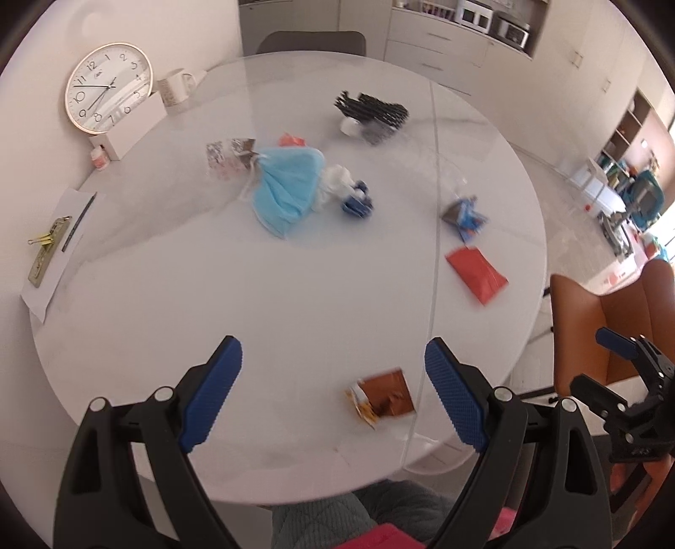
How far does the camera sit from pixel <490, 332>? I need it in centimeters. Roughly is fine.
27

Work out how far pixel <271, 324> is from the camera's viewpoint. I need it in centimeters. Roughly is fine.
27

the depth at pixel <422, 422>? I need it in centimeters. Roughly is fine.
23

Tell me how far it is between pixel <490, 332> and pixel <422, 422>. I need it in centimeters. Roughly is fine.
14

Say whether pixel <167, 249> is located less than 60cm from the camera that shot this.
yes

